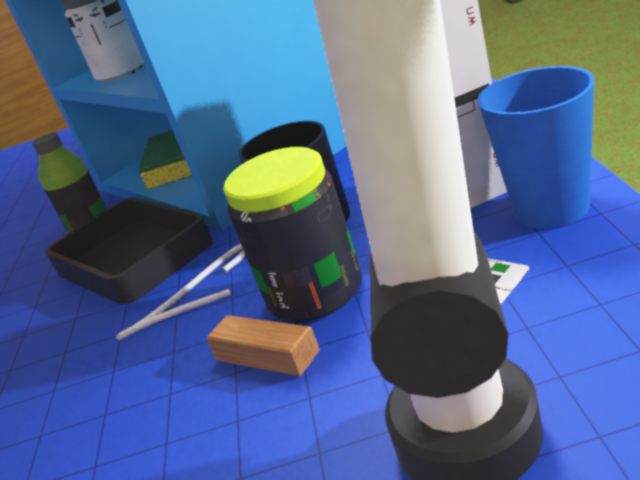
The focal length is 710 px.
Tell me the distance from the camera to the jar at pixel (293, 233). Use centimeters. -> approximately 54 cm
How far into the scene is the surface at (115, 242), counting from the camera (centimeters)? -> approximately 82 cm
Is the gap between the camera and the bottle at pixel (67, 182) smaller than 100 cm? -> yes
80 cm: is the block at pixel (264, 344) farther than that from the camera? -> no
